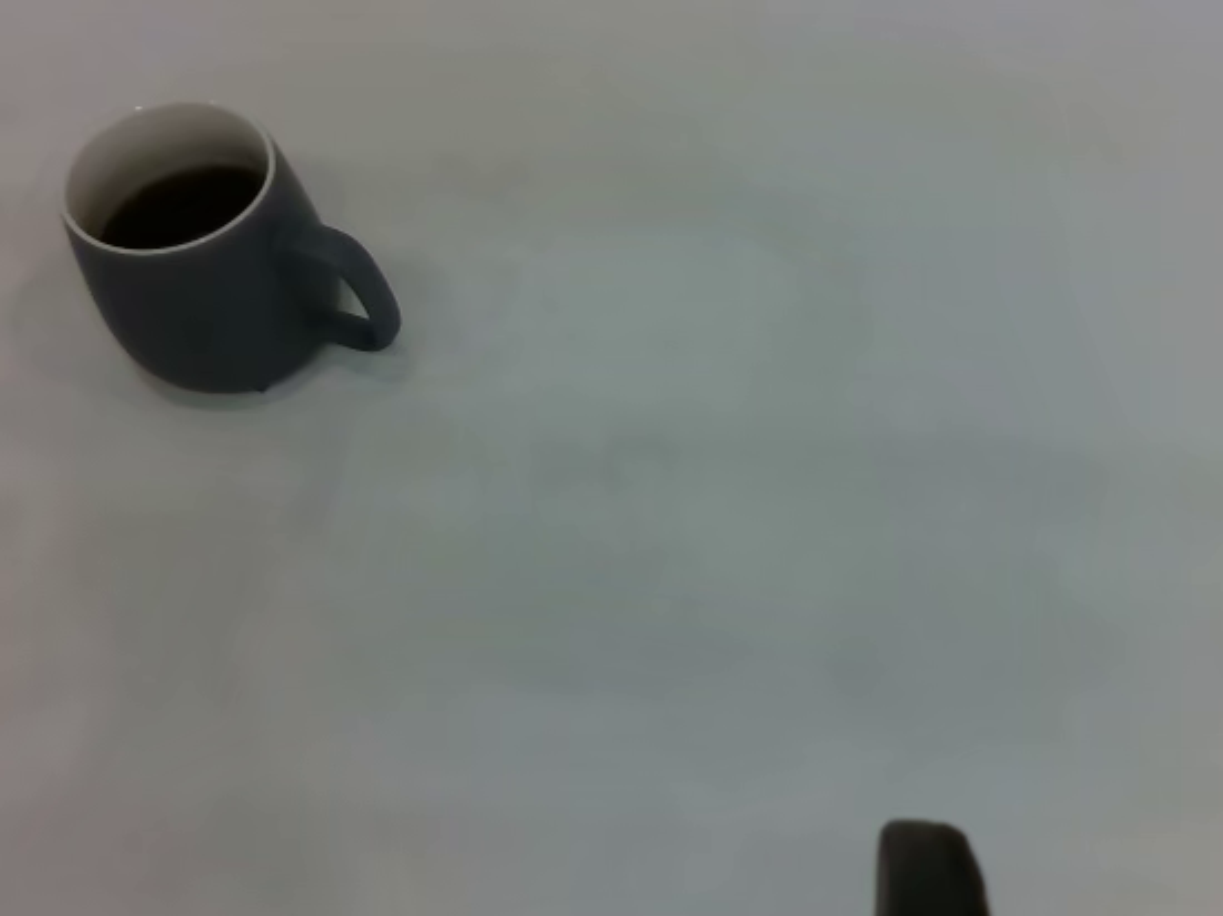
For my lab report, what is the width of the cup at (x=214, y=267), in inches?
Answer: Best guess: 3.9 in.
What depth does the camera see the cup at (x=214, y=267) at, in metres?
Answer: 0.513 m, roughly.
